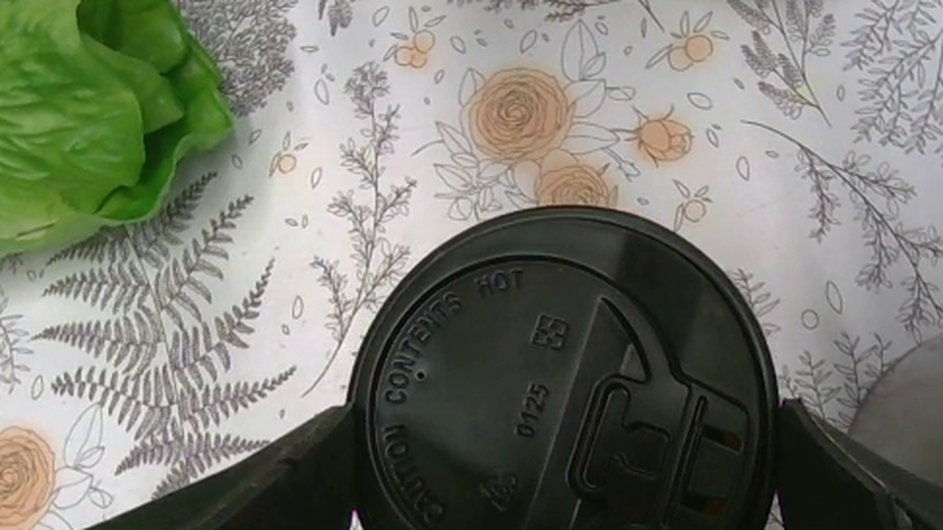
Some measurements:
Lateral offset direction of the lettuce relative to the TCP: left or right?
left
how far from the black lid are the gripper tips right now
0.008 m
Ignoring left-right and up-down, how far ahead of the fingers along the gripper's pointing direction is the lettuce?
0.120 m
